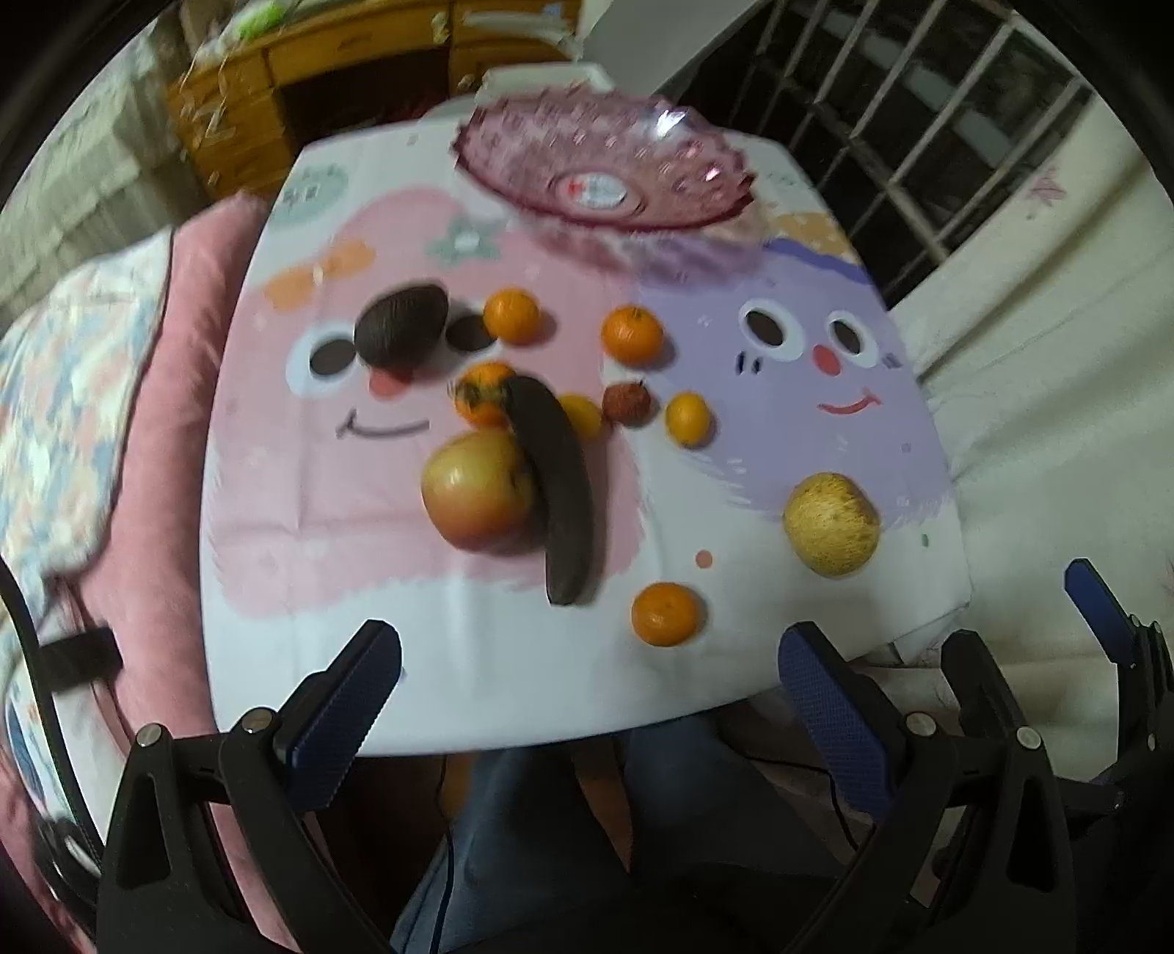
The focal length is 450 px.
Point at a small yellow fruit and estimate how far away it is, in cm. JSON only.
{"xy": [583, 415], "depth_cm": 28.2}
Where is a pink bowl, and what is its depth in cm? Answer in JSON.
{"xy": [604, 164], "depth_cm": 38.7}
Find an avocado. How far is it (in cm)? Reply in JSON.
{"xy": [400, 322], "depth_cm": 25.6}
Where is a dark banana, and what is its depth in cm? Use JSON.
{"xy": [555, 484], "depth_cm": 25.8}
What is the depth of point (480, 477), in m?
0.23
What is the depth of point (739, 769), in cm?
37.5
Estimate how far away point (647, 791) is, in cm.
39.6
